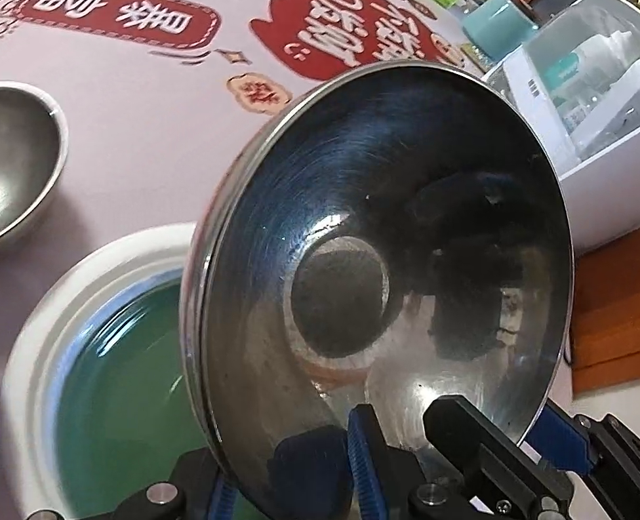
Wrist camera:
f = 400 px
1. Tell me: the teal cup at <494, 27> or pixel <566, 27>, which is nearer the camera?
pixel <566, 27>
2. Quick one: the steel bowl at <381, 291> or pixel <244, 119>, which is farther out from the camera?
pixel <244, 119>
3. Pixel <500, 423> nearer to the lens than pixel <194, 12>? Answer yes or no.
yes
